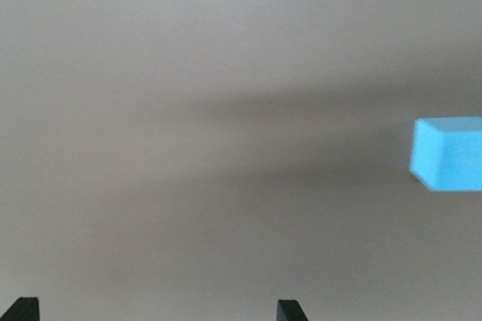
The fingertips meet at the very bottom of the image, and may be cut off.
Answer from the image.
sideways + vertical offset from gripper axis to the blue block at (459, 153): right 27.5 cm / up 4.4 cm
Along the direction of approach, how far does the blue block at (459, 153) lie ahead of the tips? approx. 22.6 cm
